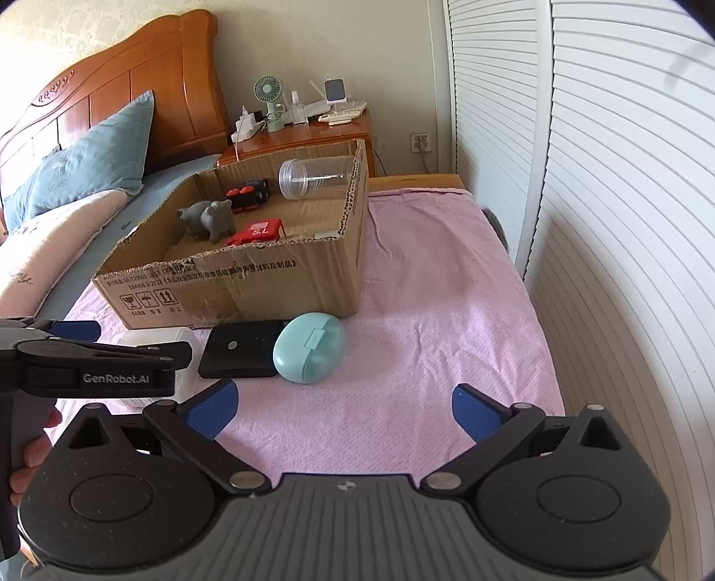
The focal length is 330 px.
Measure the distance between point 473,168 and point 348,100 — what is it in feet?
1.560

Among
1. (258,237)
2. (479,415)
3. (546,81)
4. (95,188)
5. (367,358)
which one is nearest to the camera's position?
(479,415)

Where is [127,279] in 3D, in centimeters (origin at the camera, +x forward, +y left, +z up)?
(24.4, 19.0, 2.3)

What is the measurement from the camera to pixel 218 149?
3.355 ft

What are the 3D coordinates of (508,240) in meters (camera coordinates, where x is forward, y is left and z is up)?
(0.788, -0.428, 0.172)

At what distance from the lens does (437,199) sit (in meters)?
0.375

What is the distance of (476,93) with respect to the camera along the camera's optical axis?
78.5cm

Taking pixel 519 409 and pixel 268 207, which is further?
pixel 268 207

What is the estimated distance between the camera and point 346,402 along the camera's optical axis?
0.214 metres

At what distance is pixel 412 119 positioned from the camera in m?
1.148

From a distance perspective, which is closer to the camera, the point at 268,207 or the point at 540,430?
the point at 540,430

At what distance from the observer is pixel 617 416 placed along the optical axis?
12.20 inches

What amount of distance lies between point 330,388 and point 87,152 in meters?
1.232

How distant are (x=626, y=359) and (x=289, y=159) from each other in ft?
1.664

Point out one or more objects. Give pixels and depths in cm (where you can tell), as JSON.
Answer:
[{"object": "white plastic box", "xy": [152, 338]}, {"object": "black flat case", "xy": [244, 349], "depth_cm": 25.0}, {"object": "cardboard box", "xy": [286, 286], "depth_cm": 24.1}, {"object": "teal oval case", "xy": [311, 347], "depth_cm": 22.5}, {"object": "wooden nightstand", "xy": [309, 134], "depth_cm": 89.8}]

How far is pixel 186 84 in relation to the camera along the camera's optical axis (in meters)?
0.873

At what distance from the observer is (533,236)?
561mm

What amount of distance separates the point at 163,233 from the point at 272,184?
16.3 cm
